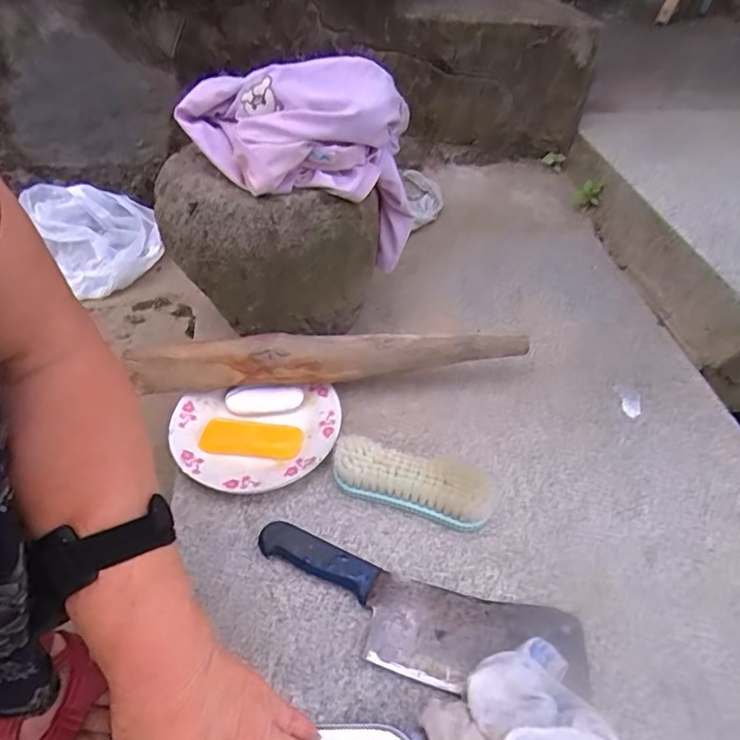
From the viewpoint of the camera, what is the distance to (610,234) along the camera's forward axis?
0.834m

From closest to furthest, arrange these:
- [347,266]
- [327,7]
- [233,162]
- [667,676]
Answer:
[667,676], [233,162], [347,266], [327,7]

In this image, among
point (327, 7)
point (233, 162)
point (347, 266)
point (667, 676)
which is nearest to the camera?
point (667, 676)

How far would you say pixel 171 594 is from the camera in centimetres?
32.7

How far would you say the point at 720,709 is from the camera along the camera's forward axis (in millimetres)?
405

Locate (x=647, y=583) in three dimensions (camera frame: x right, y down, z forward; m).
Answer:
(0.243, 0.186, 0.470)

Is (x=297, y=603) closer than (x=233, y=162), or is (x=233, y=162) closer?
(x=297, y=603)

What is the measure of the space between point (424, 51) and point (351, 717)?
33.42 inches

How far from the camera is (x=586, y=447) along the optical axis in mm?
565

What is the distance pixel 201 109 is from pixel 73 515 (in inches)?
15.73

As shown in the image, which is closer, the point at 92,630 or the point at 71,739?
the point at 92,630

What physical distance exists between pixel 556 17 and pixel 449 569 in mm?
843

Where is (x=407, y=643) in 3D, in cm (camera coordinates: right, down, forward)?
(3.0, 21.6, 42.7)

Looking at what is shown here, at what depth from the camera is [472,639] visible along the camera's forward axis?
42.9 centimetres

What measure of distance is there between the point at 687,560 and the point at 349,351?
0.371m

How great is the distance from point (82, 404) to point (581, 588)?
16.44 inches

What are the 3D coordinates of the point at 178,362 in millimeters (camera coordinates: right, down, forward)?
(-199, -8, 560)

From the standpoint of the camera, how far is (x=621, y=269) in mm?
785

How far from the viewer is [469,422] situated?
0.585 m

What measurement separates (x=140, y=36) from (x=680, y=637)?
972 millimetres

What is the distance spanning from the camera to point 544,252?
82.1cm

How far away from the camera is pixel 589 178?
0.904 m

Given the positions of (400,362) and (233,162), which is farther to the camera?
(400,362)
